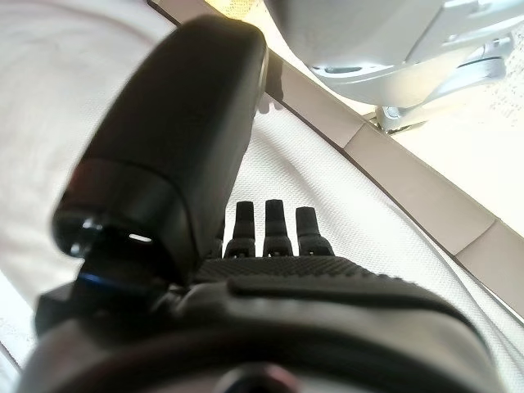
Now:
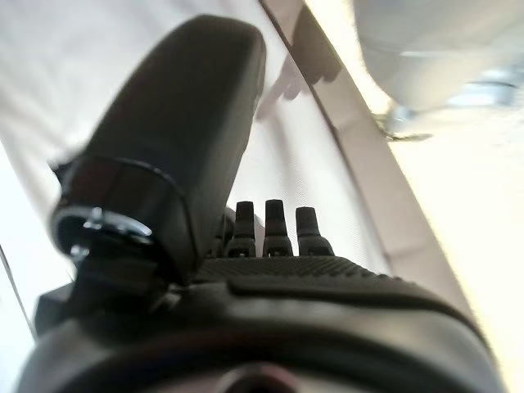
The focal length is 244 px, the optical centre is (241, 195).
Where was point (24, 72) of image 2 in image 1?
[22, 196]
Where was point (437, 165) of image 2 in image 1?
[455, 134]
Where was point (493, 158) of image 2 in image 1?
[505, 108]
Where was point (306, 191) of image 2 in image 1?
[361, 210]
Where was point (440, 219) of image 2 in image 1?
[481, 185]
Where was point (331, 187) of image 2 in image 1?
[380, 196]
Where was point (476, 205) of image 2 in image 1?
[510, 157]
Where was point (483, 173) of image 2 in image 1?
[502, 125]
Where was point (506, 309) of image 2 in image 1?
out of view
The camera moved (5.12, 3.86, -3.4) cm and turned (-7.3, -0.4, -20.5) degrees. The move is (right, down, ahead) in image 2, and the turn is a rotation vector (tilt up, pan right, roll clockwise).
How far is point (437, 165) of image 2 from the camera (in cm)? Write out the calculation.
Same point in image 1: (455, 134)
Lens distortion: small
Corrected for the turn = (455, 134) rotated by (7.3, 0.4, 20.5) degrees = (476, 183)
Parallax in x = 476 − 437 = 39 px
Pixels from centre = 476 − 241 = 235 px
Depth = (focal length × move right − pixels from centre × move ahead) ÷ parallax = (244 × 5.12 − 235 × (-3.4)) ÷ 39 = (1249.28 − (-799)) ÷ 39 = 2048.28 ÷ 39 = 52.5 cm
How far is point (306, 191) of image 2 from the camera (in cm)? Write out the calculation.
Same point in image 1: (361, 210)
Lens distortion: small
Corrected for the turn = (361, 210) rotated by (7.3, 0.4, 20.5) degrees = (354, 221)
Parallax in x = 354 − 306 = 48 px
Pixels from centre = 354 − 241 = 113 px
Depth = (focal length × move right − pixels from centre × move ahead) ÷ parallax = (244 × 5.12 − 113 × (-3.4)) ÷ 48 = (1249.28 − (-384.2)) ÷ 48 = 1633.48 ÷ 48 = 34.0 cm
